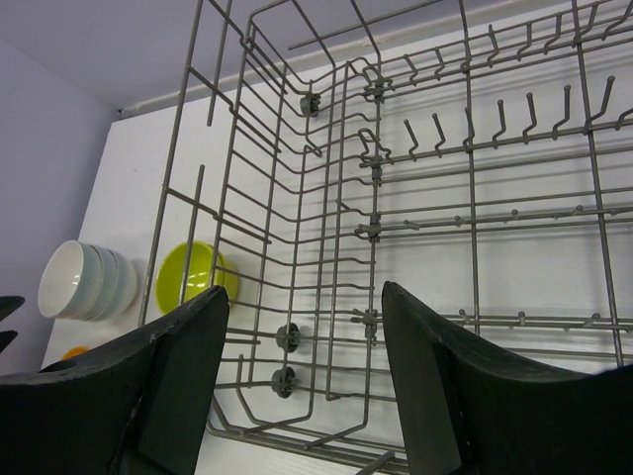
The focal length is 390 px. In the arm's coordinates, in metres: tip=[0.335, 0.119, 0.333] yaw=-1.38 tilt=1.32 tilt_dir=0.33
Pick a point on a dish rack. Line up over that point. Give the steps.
Dish rack: at (453, 165)
Where the gripper would land: (455, 362)
Error right in the image ≈ 0.031 m
Error up in the image ≈ 0.214 m
Image right, in the arm's axes = (cos(yaw), sin(yaw)) = (cos(-1.38), sin(-1.38)) = (0.190, -0.982)
Image up, in the arm's axes = (-sin(yaw), cos(yaw)) = (0.982, 0.190)
Move = error right × image right + error up × image up = 0.031 × (0.190, -0.982) + 0.214 × (0.982, 0.190) = (0.216, 0.010) m
Target = tip + move = (0.335, 0.119) + (0.216, 0.010) = (0.551, 0.129) m
Distance to move = √(0.216² + 0.010²) = 0.216 m
Lined up before moving (within 0.02 m)? 0.216 ≥ 0.02, so no
